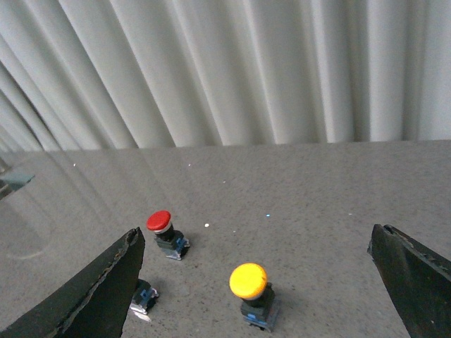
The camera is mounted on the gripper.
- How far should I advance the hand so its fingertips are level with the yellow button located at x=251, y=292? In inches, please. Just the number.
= 3.9
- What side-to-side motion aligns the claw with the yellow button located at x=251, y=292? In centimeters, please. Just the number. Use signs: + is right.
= 1.7
